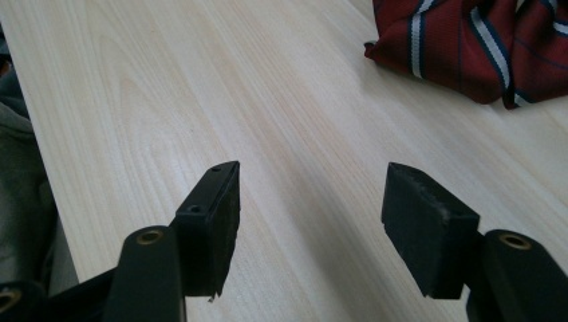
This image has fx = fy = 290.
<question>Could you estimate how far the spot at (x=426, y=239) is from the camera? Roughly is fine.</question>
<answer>0.07 meters</answer>
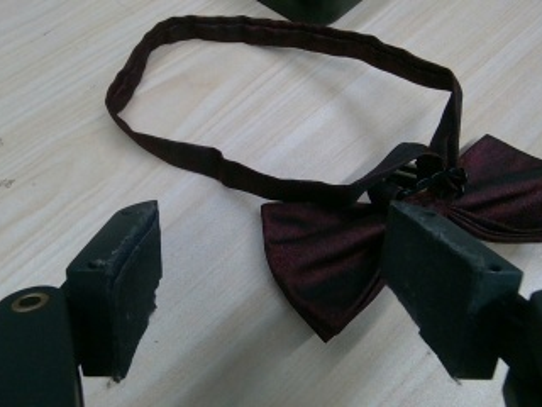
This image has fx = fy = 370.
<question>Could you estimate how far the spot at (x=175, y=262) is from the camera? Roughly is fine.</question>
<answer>0.15 meters</answer>
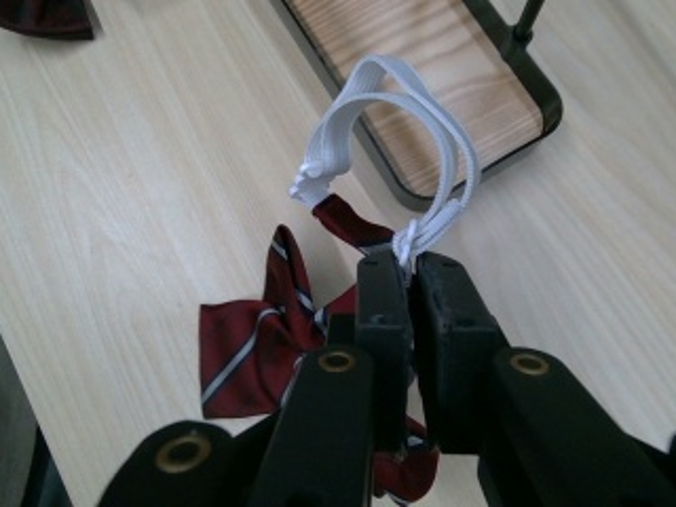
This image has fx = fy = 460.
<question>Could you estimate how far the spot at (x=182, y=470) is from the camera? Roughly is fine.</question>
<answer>0.05 meters</answer>
